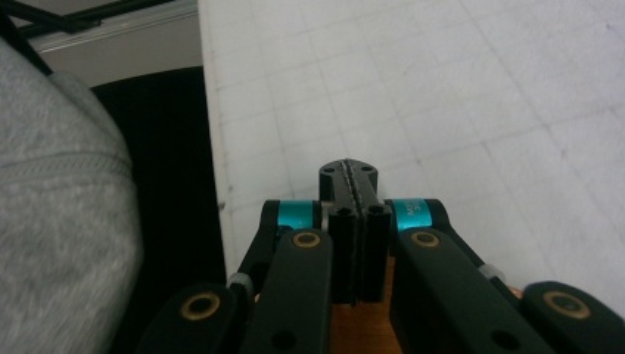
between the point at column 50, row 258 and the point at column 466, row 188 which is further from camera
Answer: The point at column 50, row 258 lies farther out.
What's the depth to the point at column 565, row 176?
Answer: 10.5 centimetres from the camera.
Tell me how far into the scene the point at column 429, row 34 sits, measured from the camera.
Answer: That's 14.0 centimetres.
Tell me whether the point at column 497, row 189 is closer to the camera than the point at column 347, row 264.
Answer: no
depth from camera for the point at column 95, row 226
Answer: Close to 16.0 centimetres.
